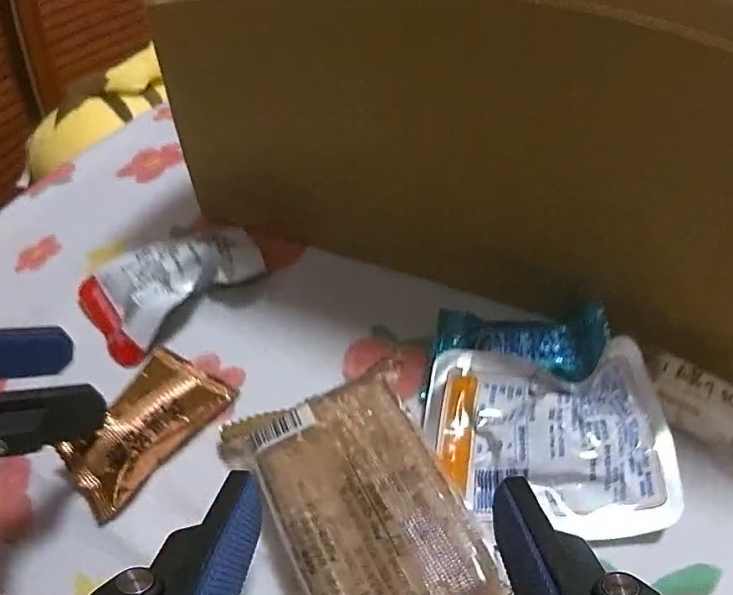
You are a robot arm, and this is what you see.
(1) How far is the white-blue pouch at [567, 448] from me, looking through this camera?
Options: 140 mm | 43 mm | 78 mm
Solution: 140 mm
(2) How far away from the viewer does the pale packet at [709, 405] sit?
Options: 68 mm | 144 mm | 307 mm
Solution: 144 mm
(3) Now find how far the pale packet at [709, 405] is from the copper foil packet at [146, 427].
Options: 192 mm | 737 mm | 1443 mm | 376 mm
Solution: 192 mm
(4) Distance of the open cardboard box at [523, 171] from the lens?
Options: 159 mm | 80 mm | 314 mm | 620 mm
Solution: 159 mm
(5) From the camera's point of view, which is nearer: the spot at pixel [361, 395] or the teal candy at [523, 339]?
Options: the teal candy at [523, 339] | the spot at pixel [361, 395]
Solution: the spot at pixel [361, 395]
